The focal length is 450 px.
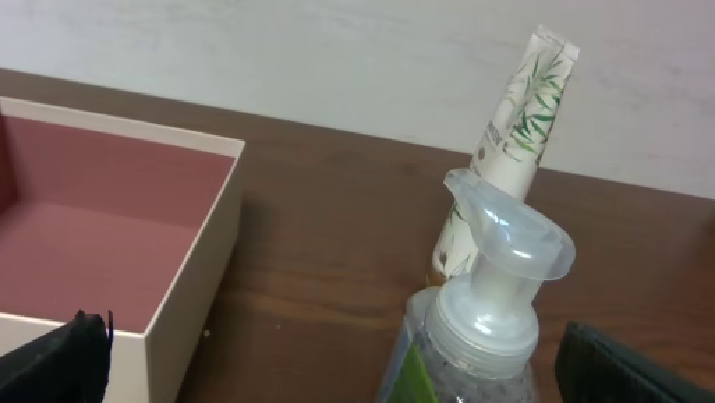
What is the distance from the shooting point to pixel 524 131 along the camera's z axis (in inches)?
10.51

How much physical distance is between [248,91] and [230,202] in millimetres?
322

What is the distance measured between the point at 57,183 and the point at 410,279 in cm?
30.3

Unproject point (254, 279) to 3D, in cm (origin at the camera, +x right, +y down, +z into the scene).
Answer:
(-7.9, 6.0, 34.4)

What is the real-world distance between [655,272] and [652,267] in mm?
11

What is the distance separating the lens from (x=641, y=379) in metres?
0.074

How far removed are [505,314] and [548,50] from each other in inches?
6.24

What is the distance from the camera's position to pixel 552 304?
1.287ft

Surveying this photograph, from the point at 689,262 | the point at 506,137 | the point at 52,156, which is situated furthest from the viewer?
the point at 689,262

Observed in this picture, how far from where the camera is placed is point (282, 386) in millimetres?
273

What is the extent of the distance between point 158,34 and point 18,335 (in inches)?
18.62

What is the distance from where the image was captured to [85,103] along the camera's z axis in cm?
53.1

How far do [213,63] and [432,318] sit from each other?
499mm

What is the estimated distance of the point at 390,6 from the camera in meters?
0.532

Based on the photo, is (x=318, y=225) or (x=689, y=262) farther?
(x=689, y=262)

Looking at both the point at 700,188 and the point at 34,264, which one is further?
the point at 700,188

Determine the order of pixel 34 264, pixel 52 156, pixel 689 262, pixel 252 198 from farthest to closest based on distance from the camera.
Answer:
1. pixel 689 262
2. pixel 252 198
3. pixel 52 156
4. pixel 34 264

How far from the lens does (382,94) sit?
58.9 centimetres

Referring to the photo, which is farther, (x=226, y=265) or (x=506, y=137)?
(x=226, y=265)

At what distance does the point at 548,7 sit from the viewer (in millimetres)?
535

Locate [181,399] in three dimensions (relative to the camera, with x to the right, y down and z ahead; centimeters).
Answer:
(-10.0, 11.2, 25.3)

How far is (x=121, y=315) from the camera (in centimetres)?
29.0

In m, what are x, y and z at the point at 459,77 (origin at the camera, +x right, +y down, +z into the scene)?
(0.128, -0.158, 0.577)
